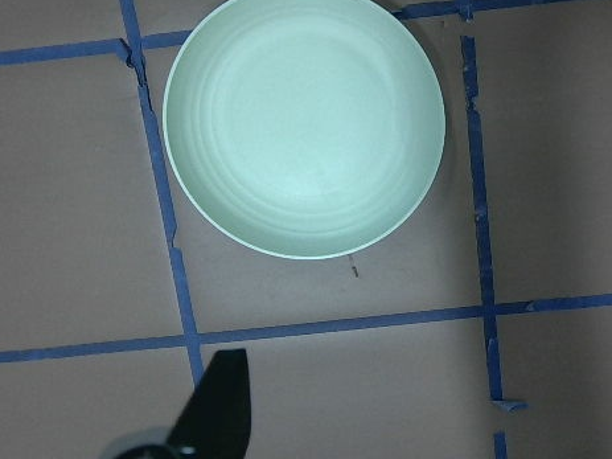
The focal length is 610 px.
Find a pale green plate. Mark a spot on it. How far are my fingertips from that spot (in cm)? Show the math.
Where the fingertips would meet: pixel (431, 363), depth ≈ 16.0 cm
Pale green plate: pixel (306, 115), depth ≈ 45.9 cm
Ahead = object depth - fingertip depth = 45.9 - 16.0 = 29.9 cm
Right of the fingertips ≈ -7.1 cm
Down from the fingertips ≈ -7.9 cm
Distance = √(ahead² + right² + down²) = √(29.9² + (-7.1)² + (-7.9)²) = 31.7 cm
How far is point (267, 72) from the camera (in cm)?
45.1
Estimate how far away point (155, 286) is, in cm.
49.4
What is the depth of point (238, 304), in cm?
49.7
